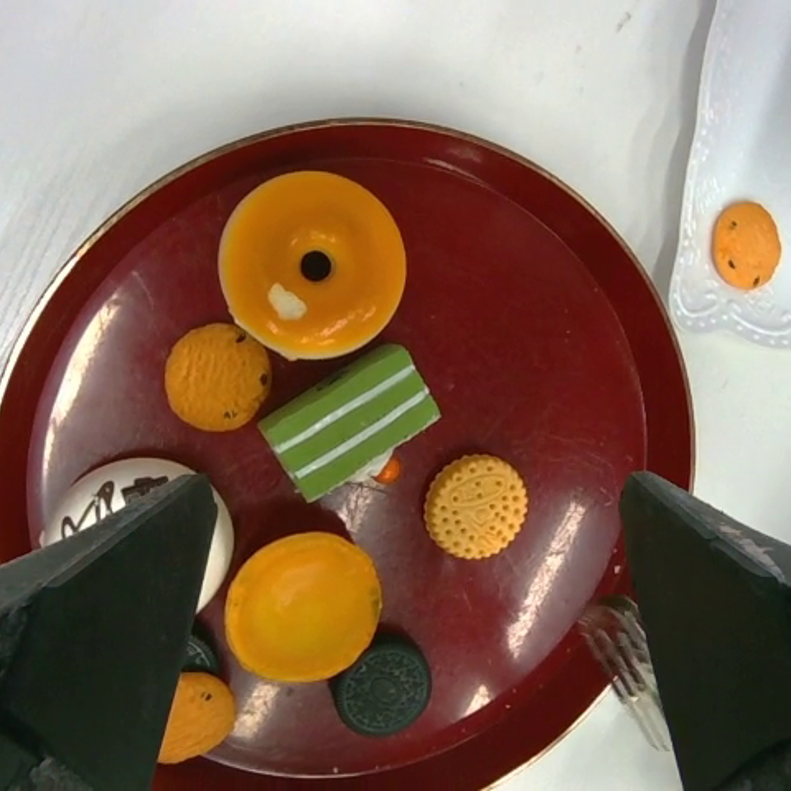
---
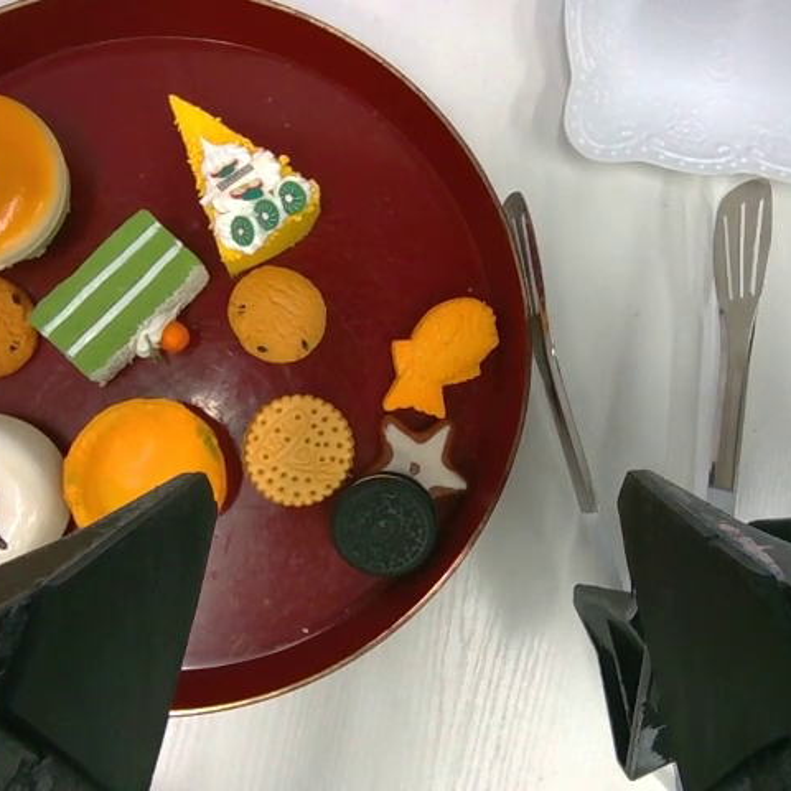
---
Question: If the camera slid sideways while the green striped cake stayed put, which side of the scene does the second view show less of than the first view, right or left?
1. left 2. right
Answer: 1

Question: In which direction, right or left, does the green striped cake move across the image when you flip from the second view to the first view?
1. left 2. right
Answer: 2

